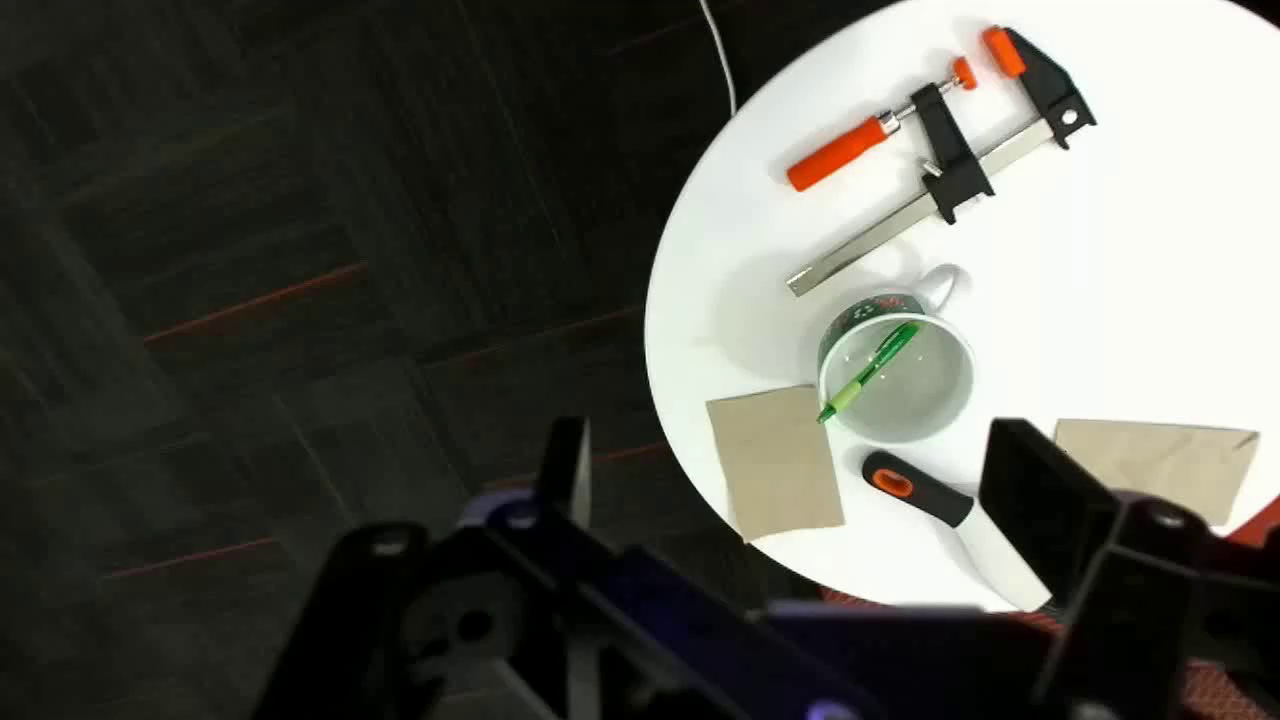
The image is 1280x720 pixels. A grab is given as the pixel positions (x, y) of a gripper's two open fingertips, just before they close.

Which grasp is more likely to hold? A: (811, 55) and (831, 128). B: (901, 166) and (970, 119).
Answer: B

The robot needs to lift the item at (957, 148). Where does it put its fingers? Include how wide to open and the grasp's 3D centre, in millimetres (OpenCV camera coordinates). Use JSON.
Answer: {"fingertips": [[848, 104], [882, 163]], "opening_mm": 54, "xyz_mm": [172, -179, 574]}

